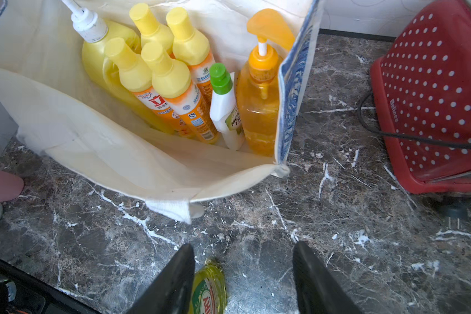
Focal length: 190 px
(1) how much left or right till im lined up with the green cap at (220, 77)
Reply in plain English.
Solution: 32 mm left, more or less.
(2) Please tell me the depth of the yellow white-pump bottle at (257, 86) as seen from the camera. Reply in plain English.
Solution: I'd say 234 mm.
(3) Which way, and how far, should the hand shift sideways to be centered on the yellow white-pump bottle at (257, 86)? Reply in plain English.
Solution: 16 mm right, more or less.
(4) Project the fingertip-to-green cap at (220, 77) vector onto the approach axis: how long is it? Reply in plain English.
Solution: 199 mm in the pointing direction.
